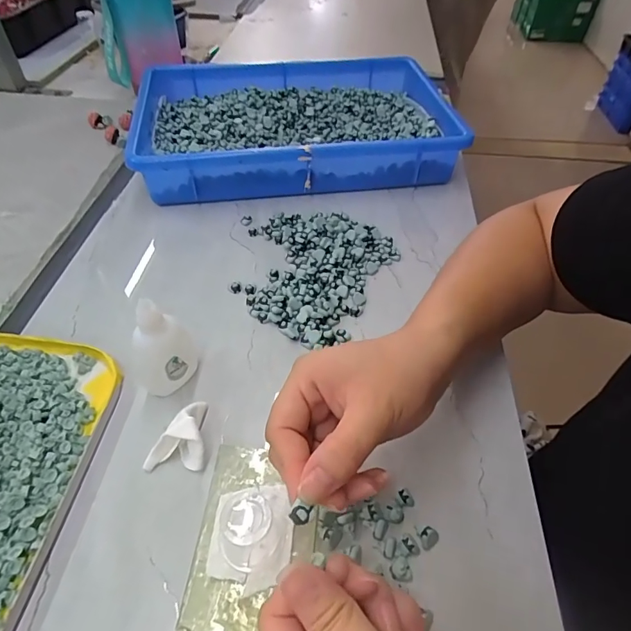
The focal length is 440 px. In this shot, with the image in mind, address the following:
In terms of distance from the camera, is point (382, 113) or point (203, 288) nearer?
point (203, 288)

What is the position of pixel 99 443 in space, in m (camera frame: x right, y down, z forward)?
(-0.148, 0.088, 0.303)

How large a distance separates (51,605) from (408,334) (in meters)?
0.251

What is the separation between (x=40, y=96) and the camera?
674 mm

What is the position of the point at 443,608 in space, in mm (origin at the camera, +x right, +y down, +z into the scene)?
(71, 162, 242)

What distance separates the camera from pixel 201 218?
47.8cm

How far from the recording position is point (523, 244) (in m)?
0.333

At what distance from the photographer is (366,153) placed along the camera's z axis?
1.540ft

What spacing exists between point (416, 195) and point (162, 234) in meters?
0.288

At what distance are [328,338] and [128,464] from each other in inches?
6.70

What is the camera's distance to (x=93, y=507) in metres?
0.277

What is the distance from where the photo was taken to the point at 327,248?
1.403 ft

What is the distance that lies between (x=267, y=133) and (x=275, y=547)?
477 millimetres

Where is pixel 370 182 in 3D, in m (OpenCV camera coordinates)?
(0.063, -0.153, 0.510)

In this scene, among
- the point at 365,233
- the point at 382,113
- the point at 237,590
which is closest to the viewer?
the point at 237,590

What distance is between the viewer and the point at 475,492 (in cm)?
28.7

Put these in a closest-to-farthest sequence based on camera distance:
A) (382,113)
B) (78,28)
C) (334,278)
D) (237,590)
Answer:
(237,590) → (334,278) → (382,113) → (78,28)

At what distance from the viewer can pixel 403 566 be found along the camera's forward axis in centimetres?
25.6

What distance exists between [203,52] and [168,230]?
0.438 meters

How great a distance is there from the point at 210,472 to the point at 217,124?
0.428 meters

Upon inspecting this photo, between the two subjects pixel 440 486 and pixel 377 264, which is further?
pixel 377 264

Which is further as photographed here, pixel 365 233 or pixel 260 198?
pixel 260 198

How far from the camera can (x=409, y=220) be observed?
0.482 meters
